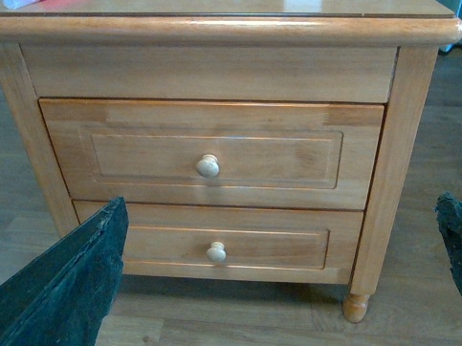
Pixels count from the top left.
In the left-right direction, how far is the shut drawer at (150, 158) from the fingers?
Answer:
12.0cm left
Along the approach axis only, how far from the fingertips to the shut drawer at (150, 158)?
Answer:
roughly 28.7cm
